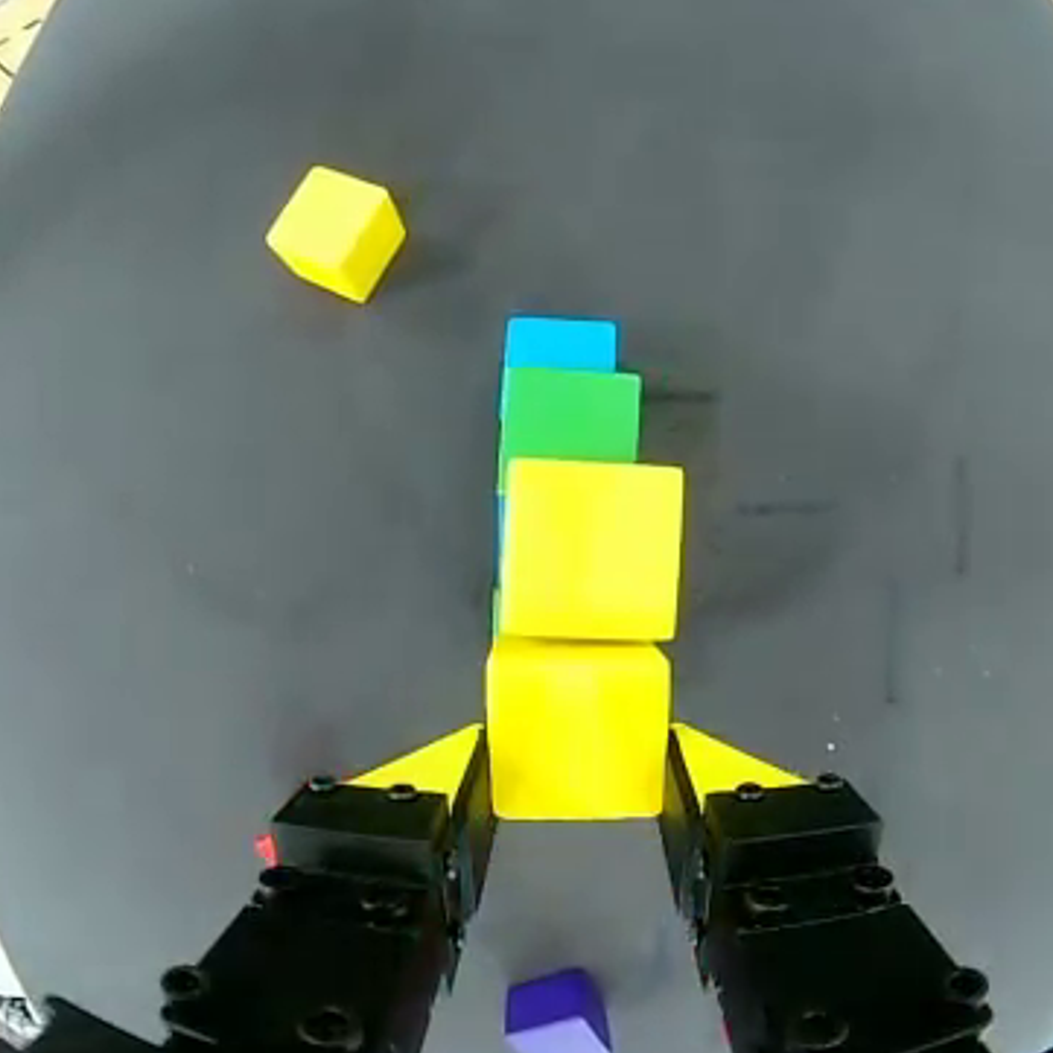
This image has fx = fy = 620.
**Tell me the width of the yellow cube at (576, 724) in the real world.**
About 30 mm

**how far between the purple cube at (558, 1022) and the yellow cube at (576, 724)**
About 156 mm

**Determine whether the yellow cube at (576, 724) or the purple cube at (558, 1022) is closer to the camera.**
The yellow cube

